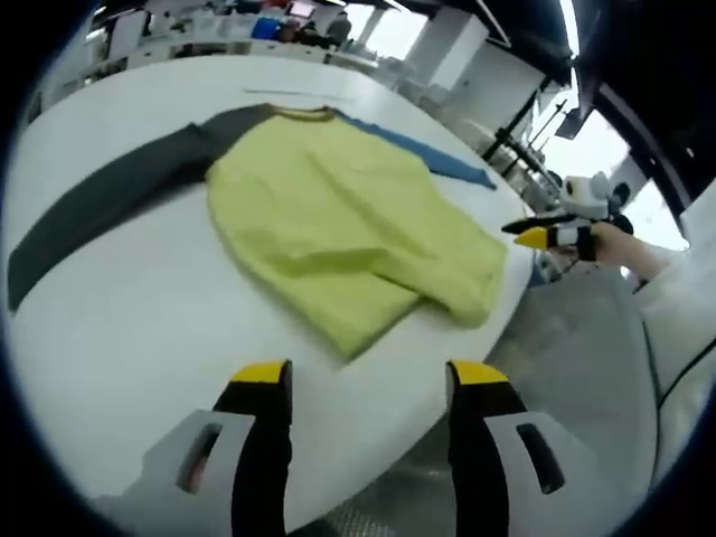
Seen from the camera, the spot at pixel x=441, y=81 lies further off than the blue sleeve near x=435, y=157 by about 271.8 cm.
The spot at pixel x=217, y=187 appears at a camera distance of 16.8 cm.
Between the spot at pixel x=314, y=101 and the spot at pixel x=255, y=340, the one lying at greater depth is the spot at pixel x=314, y=101.
In camera coordinates, the spot at pixel x=374, y=225 has a depth of 22.4 cm.
